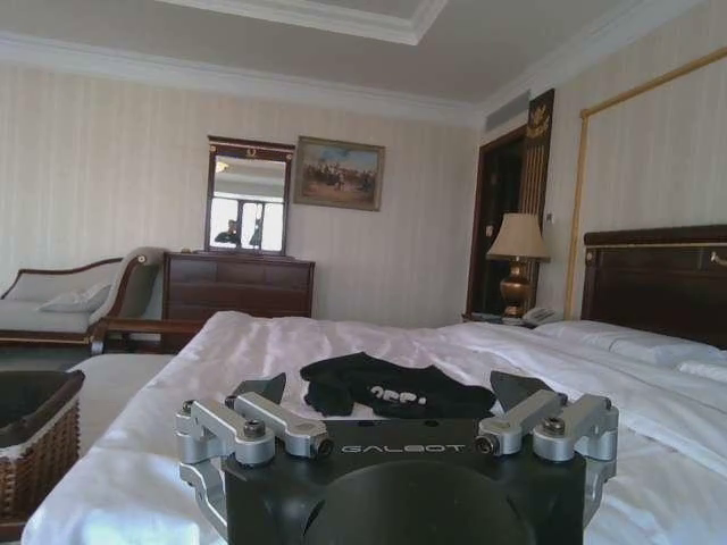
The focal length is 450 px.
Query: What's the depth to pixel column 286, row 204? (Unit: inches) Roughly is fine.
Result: roughly 153 inches
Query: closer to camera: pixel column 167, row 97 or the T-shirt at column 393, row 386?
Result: the T-shirt at column 393, row 386
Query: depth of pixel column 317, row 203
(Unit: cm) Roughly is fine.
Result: roughly 398 centimetres
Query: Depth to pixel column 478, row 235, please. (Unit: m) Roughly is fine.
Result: roughly 4.17 metres
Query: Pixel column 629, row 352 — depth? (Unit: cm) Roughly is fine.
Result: roughly 180 centimetres
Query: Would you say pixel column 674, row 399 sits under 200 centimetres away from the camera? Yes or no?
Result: yes
